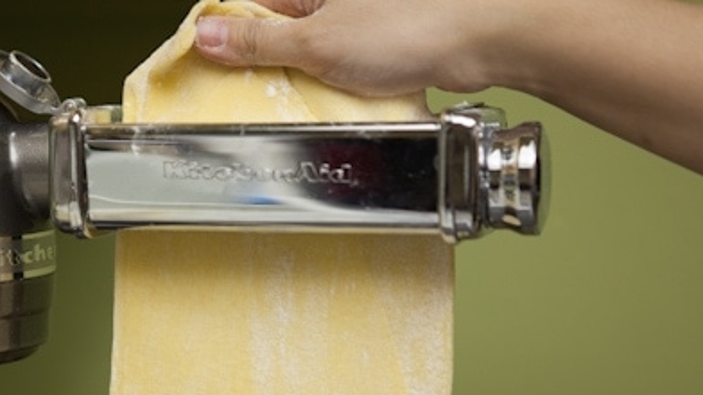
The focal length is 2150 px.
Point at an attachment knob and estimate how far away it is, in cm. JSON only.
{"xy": [517, 178], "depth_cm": 84.5}
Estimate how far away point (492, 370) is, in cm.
142.6
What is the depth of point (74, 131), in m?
0.903
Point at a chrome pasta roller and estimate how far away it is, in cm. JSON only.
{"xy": [286, 169], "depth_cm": 86.7}
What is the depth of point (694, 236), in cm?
135.2
